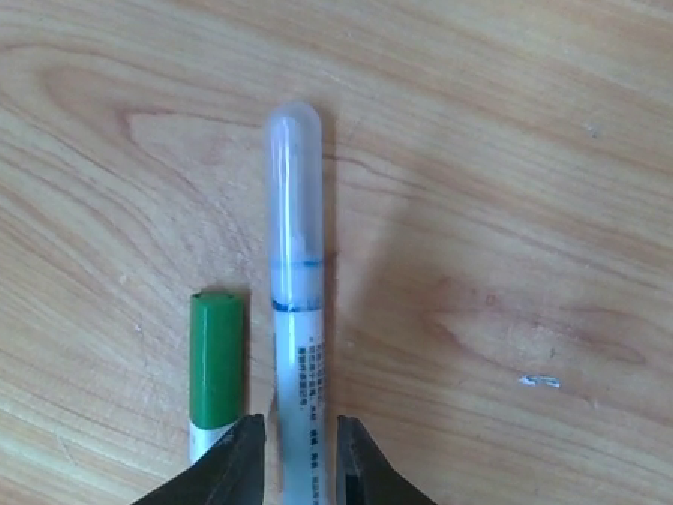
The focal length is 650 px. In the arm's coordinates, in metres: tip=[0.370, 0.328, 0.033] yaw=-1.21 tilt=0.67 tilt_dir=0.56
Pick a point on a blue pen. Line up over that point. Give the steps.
Blue pen: pixel (300, 352)
Spot straight below the gripper: (301, 428)
Error right in the image ≈ 0.000 m
Error up in the image ≈ 0.018 m
Image right, in the arm's axes = (cos(yaw), sin(yaw)) = (cos(-1.21), sin(-1.21)) = (0.353, -0.936)
Image up, in the arm's axes = (-sin(yaw), cos(yaw)) = (0.936, 0.353)
Move = error right * image right + error up * image up = 0.000 * (0.353, -0.936) + 0.018 * (0.936, 0.353) = (0.017, 0.006) m
Target = tip + move = (0.370, 0.328) + (0.017, 0.006) = (0.387, 0.334) m
Length of the move = sqrt(0.017^2 + 0.006^2) = 0.018 m
Lined up already (within 0.02 m)? 0.018 < 0.02, so yes
